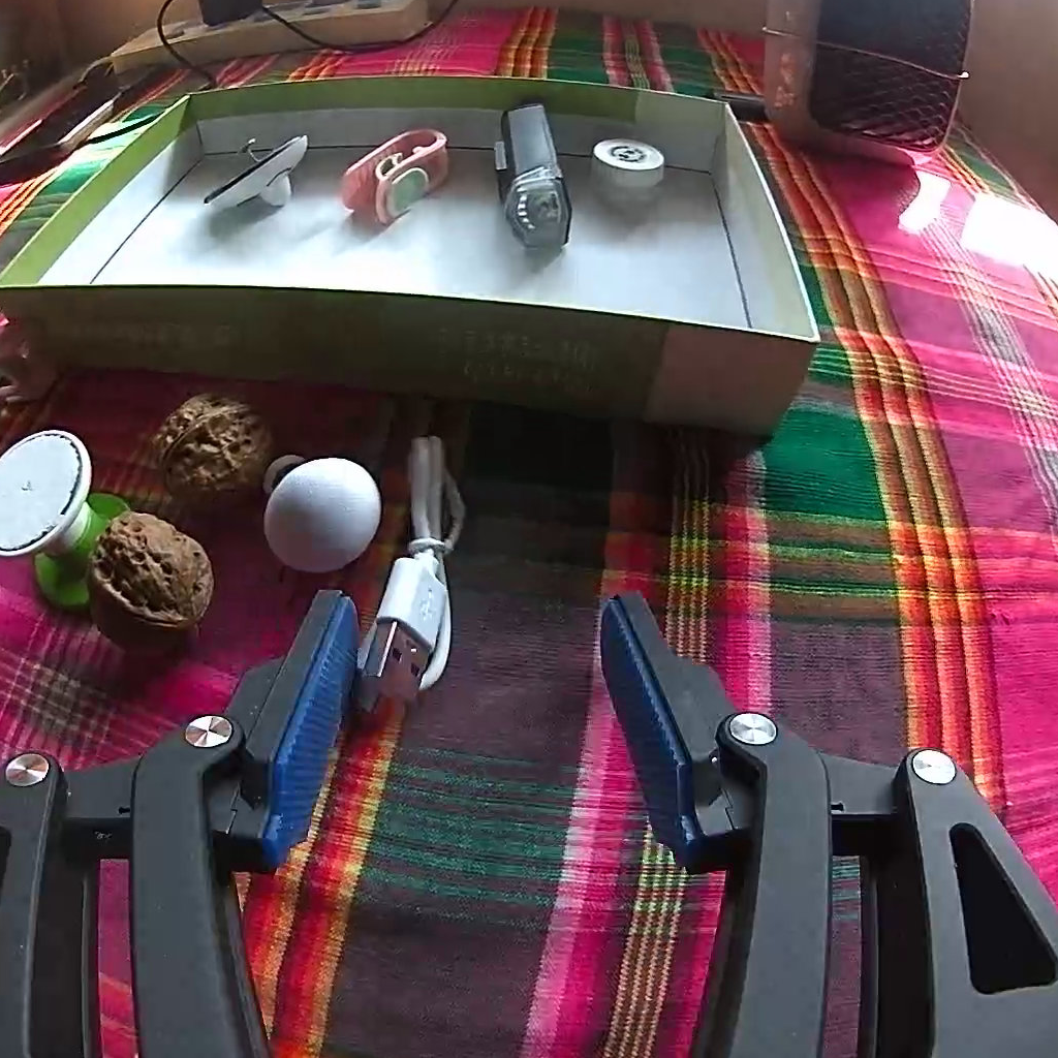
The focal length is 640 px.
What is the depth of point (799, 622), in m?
0.13
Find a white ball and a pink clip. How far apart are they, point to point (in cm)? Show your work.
White ball: at (324, 503), depth ≈ 12.4 cm
Pink clip: at (400, 172), depth ≈ 21.4 cm
Gap in the image plane ≈ 11.1 cm
Depth gap = 21.4 − 12.4 = 9.0 cm
Distance = √(gap in the image plane² + depth gap²) = √(11.1² + 9.0²) = 14.3 cm
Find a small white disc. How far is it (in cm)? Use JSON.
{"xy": [38, 485], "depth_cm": 11.7}
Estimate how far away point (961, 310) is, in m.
0.19
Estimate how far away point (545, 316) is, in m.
0.14
